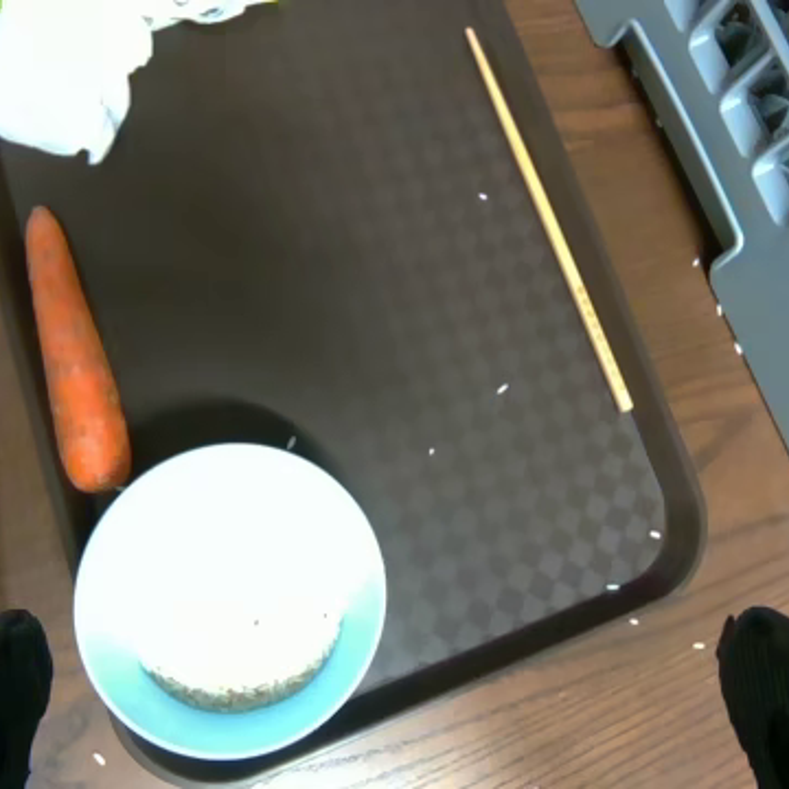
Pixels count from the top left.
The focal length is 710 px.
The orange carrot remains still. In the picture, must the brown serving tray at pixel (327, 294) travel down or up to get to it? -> down
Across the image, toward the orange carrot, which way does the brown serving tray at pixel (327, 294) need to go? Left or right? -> left
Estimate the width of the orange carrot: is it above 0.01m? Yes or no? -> yes
